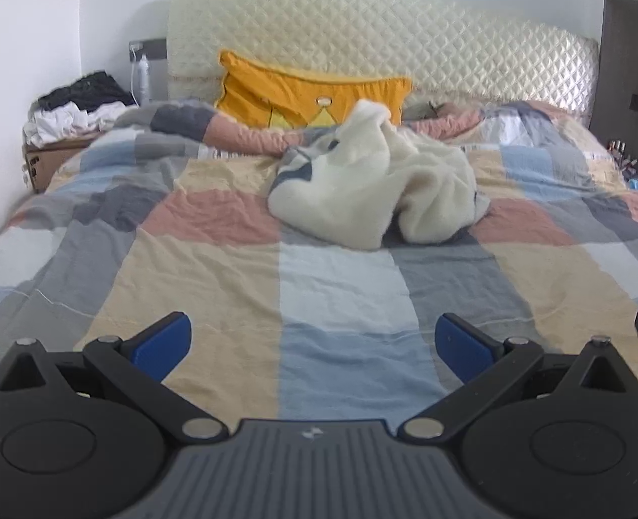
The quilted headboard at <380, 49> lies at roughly one hundred twenty-eight centimetres from the camera.
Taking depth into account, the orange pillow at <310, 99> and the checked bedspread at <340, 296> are ninety-four centimetres apart.
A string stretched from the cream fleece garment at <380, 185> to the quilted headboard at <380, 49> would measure ninety-two centimetres.
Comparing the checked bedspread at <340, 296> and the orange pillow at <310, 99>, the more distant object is the orange pillow.
